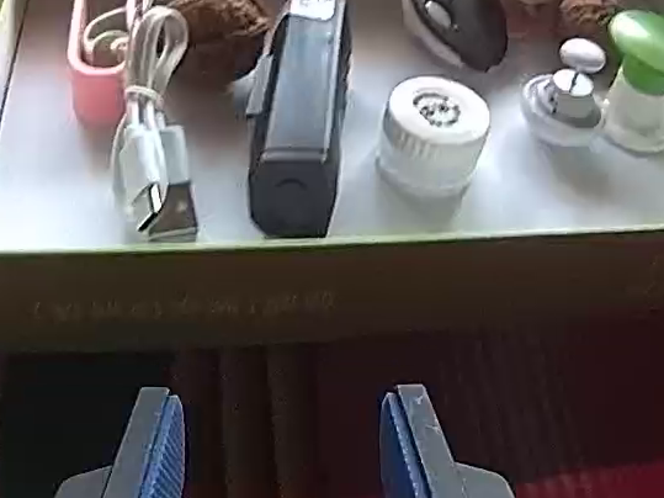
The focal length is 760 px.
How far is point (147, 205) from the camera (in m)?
0.16
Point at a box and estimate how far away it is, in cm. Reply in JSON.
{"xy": [380, 261], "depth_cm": 14.3}
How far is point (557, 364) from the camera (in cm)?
16.8
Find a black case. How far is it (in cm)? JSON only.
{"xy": [299, 120], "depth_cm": 17.1}
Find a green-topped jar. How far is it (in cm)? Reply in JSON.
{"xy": [651, 77], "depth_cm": 20.3}
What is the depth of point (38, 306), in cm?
14.2
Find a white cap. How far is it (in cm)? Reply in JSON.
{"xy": [435, 132], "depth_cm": 18.5}
